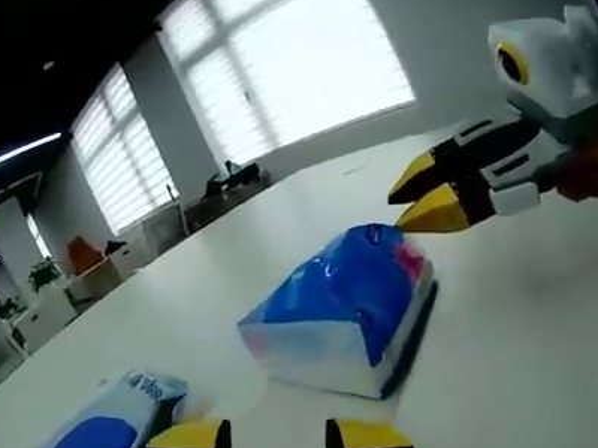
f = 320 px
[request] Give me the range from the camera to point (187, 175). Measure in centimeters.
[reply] That's 332.1 centimeters.
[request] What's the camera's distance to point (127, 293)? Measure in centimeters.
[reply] Close to 72.3 centimeters.
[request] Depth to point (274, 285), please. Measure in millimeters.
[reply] Depth: 385 millimeters.
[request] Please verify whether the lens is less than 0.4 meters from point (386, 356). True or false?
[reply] true
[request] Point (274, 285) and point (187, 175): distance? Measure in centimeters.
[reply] I get 322.7 centimeters.
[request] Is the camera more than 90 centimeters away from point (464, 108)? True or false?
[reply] true
